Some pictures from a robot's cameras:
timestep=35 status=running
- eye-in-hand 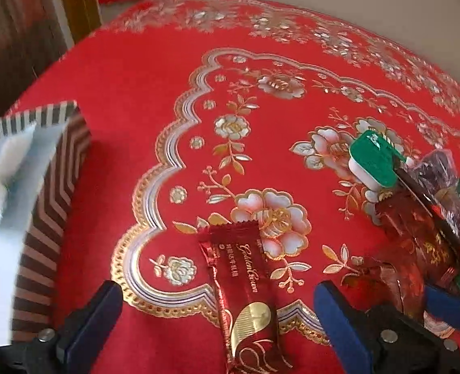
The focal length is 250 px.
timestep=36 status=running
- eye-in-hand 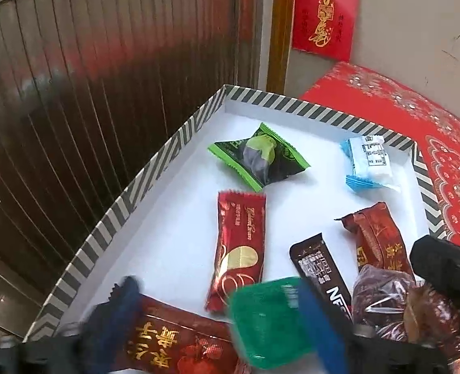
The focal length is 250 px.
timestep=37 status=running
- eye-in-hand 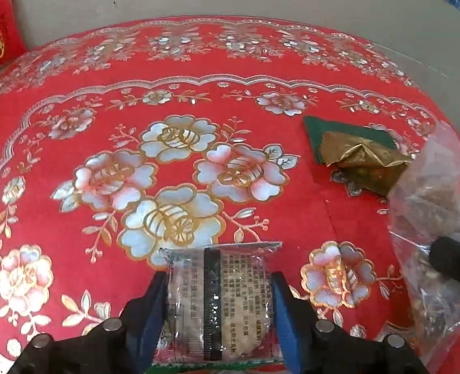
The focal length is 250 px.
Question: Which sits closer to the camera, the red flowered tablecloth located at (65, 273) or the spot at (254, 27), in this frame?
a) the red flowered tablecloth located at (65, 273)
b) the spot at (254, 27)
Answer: a) the red flowered tablecloth located at (65, 273)

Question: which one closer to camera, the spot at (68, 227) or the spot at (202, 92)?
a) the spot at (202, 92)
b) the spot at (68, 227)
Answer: b) the spot at (68, 227)

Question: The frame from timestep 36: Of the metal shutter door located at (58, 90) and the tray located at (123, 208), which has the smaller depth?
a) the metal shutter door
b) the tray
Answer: b) the tray

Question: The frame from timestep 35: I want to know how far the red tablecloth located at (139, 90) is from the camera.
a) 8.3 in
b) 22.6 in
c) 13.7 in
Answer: a) 8.3 in

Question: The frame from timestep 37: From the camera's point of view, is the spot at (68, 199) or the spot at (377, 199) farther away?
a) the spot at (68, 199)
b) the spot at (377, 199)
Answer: b) the spot at (377, 199)

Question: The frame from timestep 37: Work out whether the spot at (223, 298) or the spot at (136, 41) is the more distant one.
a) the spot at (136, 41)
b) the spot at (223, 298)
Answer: a) the spot at (136, 41)

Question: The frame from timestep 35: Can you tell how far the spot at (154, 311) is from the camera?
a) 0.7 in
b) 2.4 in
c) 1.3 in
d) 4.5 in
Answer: d) 4.5 in

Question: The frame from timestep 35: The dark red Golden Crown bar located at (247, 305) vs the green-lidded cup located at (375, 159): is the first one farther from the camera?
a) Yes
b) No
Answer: b) No

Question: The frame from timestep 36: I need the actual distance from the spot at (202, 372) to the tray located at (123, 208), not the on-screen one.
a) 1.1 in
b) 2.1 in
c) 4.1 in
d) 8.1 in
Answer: c) 4.1 in

